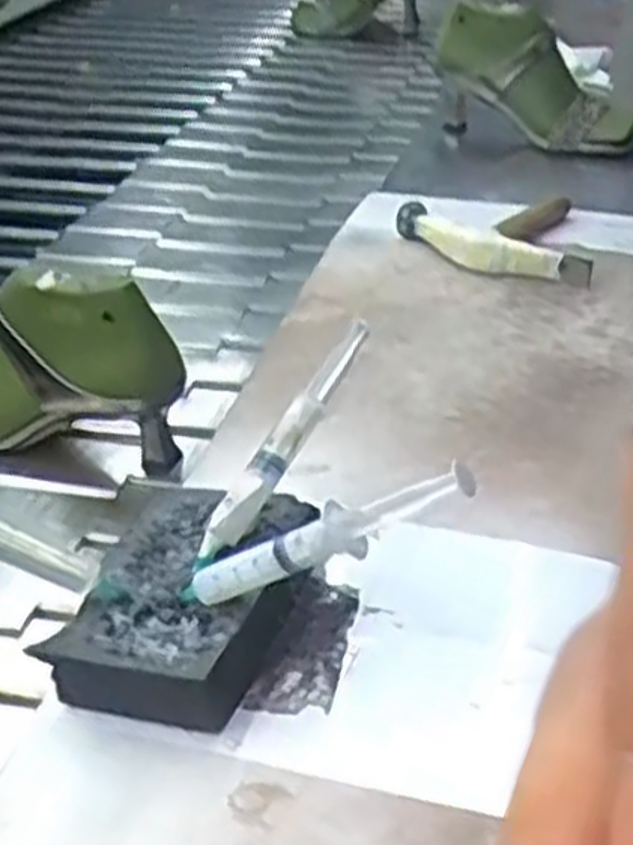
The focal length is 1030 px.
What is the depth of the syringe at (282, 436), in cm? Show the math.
Edges: (366, 324), (196, 569)
True span ≈ 14.5 cm
Span in pixels = √((366 - 196)² + (569 - 324)²) = 298 px
Depth = focal length × true span / span in pixels = 1030 × 14.5 / 298 = 50.1 cm
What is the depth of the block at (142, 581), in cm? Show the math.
Edges: (221, 493), (106, 713)
True span ≈ 11.6 cm
Span in pixels = √((221 - 106)² + (713 - 493)²) = 248 px
Depth = focal length × true span / span in pixels = 1030 × 11.6 / 248 = 48.2 cm
